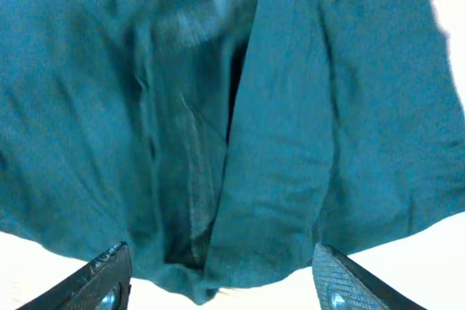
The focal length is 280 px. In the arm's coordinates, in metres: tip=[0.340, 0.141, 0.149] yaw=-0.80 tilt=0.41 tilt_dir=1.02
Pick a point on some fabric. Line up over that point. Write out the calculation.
Fabric: pixel (224, 133)
Going straight down, the gripper lands at: (245, 194)
Offset right in the picture ≈ -0.018 m
Offset up in the picture ≈ 0.048 m
Picture right, in the arm's axes = (cos(yaw), sin(yaw)) = (cos(-0.80), sin(-0.80)) = (0.697, -0.717)
Picture up, in the arm's axes = (-sin(yaw), cos(yaw)) = (0.717, 0.697)
Move = offset right · picture right + offset up · picture up = -0.018 · (0.697, -0.717) + 0.048 · (0.717, 0.697) = (0.022, 0.046) m
Goal = tip + move = (0.340, 0.141) + (0.022, 0.046) = (0.362, 0.187) m
Distance to move = √(0.022² + 0.046²) = 0.051 m
Already lined up (within 0.02 m)? 0.051 ≥ 0.02, so no
